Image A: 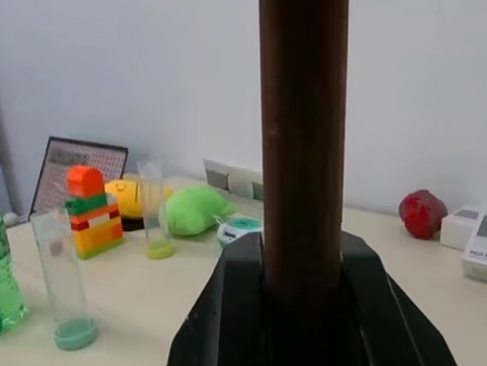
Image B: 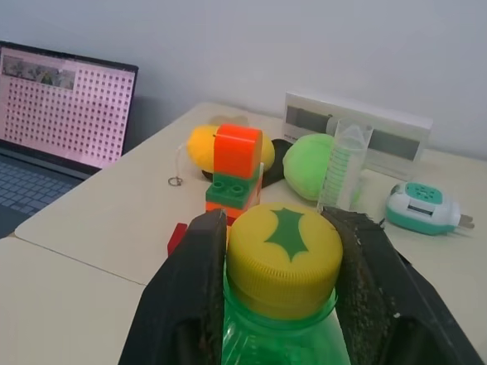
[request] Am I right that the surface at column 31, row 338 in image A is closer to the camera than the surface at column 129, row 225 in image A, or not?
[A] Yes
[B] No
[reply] [A] Yes
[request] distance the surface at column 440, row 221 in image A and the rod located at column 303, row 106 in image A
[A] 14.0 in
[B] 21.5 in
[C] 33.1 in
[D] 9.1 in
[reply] [B] 21.5 in
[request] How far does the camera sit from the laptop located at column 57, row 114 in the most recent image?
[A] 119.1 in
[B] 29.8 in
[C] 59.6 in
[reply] [B] 29.8 in
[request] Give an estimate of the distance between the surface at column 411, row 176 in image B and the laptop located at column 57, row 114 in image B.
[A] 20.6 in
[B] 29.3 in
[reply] [B] 29.3 in
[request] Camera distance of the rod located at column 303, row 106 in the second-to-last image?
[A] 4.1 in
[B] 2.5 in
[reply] [B] 2.5 in
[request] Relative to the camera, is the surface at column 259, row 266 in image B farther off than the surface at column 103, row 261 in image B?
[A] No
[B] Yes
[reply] [A] No
